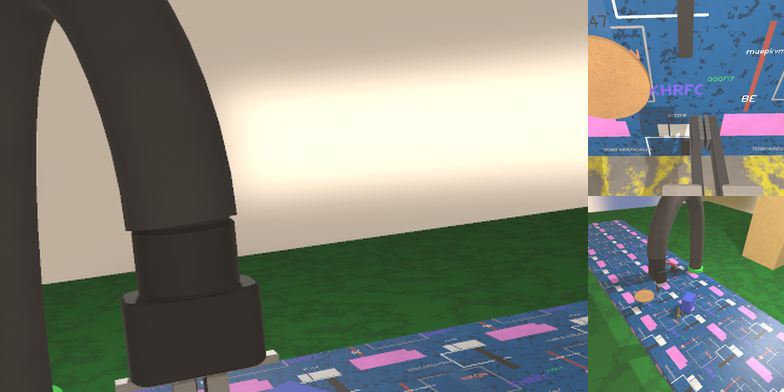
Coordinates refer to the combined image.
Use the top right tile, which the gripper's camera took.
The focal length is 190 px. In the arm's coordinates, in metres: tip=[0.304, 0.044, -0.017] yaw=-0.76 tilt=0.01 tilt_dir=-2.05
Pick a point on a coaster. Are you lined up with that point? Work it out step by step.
Coaster: pixel (597, 76)
Going straight down, the gripper lands at: (694, 54)
Gap right in the image ≈ -0.082 m
Gap up in the image ≈ -0.016 m
Image right, in the arm's axes = (cos(yaw), sin(yaw)) = (cos(-0.76), sin(-0.76)) = (0.725, -0.689)
Image up, in the arm's axes = (-sin(yaw), cos(yaw)) = (0.689, 0.725)
Move = gap right * image right + gap up * image up = -0.082 * (0.725, -0.689) + (-0.016) * (0.689, 0.725) = (-0.070, 0.045) m
Goal = tip + move = (0.304, 0.044) + (-0.070, 0.045) = (0.234, 0.089) m
Length of the move = sqrt((-0.070)^2 + 0.045^2) = 0.083 m
Lined up (within 0.02 m)? 0.083 >= 0.02, so no
